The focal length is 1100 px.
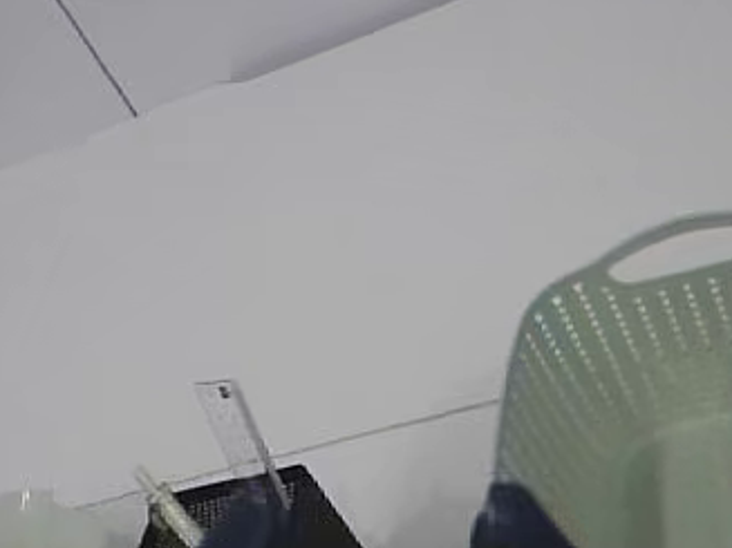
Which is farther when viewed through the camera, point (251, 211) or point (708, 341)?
point (251, 211)

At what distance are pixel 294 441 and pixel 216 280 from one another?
0.763ft

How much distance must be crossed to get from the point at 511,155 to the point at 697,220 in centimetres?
32.6

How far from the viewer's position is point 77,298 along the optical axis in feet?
3.019

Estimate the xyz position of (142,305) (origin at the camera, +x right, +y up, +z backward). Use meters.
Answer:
(-0.175, -0.025, -0.860)

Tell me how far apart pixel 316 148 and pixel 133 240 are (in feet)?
0.592

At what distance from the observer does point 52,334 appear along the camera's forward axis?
89.0cm

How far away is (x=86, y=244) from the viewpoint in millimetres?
1007

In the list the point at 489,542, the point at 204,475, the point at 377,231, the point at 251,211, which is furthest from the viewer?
the point at 251,211

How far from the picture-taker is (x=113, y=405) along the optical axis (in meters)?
0.760

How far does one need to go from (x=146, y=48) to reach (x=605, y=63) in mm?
537

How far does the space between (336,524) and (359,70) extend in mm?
656

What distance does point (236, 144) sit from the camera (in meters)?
1.028

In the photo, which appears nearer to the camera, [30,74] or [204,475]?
[204,475]

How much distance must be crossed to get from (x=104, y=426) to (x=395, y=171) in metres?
0.287

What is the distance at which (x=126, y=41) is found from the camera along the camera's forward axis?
116.0 centimetres

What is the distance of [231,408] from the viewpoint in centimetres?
42.7

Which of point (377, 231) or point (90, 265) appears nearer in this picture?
point (377, 231)

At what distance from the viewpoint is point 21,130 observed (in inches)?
49.23

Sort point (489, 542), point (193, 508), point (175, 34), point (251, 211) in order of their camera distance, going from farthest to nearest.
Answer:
point (175, 34)
point (251, 211)
point (193, 508)
point (489, 542)

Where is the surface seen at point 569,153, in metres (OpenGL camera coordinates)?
(0.138, 0.082, -0.746)

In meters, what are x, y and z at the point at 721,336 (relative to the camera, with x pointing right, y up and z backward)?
(0.157, -0.028, -0.483)

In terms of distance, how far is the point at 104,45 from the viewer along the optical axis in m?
1.168
